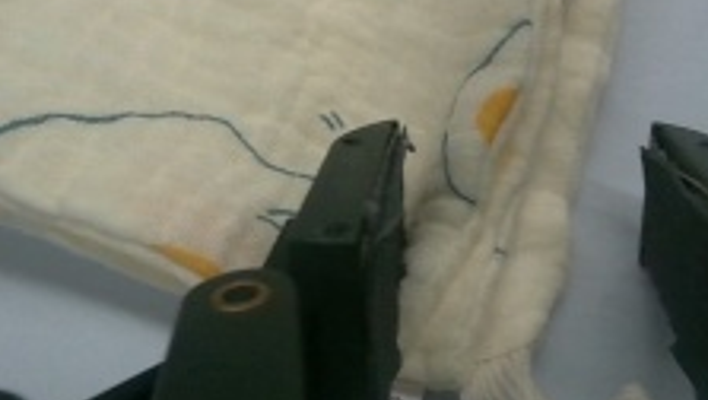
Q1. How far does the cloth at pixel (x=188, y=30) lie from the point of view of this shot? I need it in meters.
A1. Around 0.123 meters

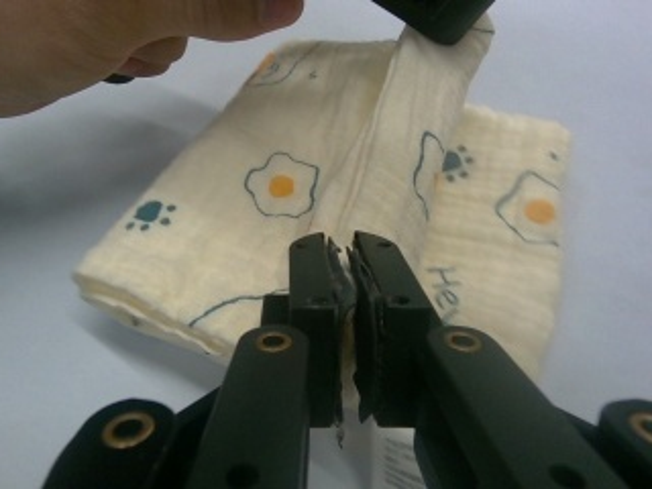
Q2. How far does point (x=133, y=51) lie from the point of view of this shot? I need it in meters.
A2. Around 0.149 meters

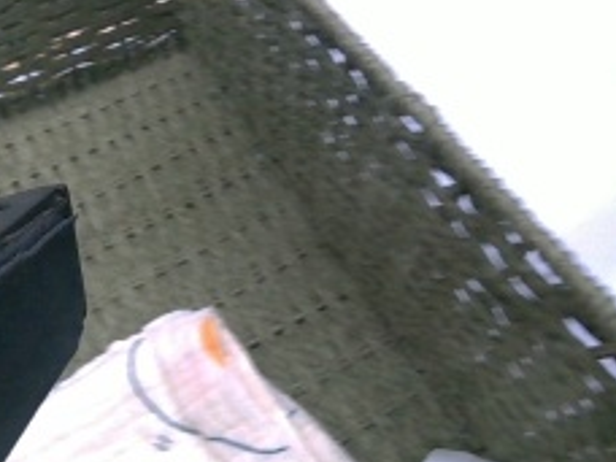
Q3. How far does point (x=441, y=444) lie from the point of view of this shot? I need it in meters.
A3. Around 0.220 meters

